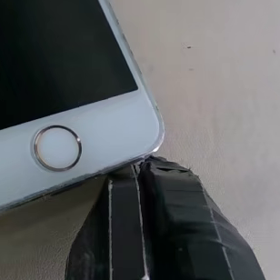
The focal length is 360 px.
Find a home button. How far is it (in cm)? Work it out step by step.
Position in the image: (56, 147)
Endpoints: (32, 148), (81, 148)
Size in the image = 81 - 32 = 49 px
Actual size ~ 1.2 cm
Depth = focal length * actual size / size in the image = 360 * 1.2 / 49 = 8.8 cm
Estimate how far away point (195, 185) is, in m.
0.074
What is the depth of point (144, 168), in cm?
8.4
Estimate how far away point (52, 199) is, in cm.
9.8
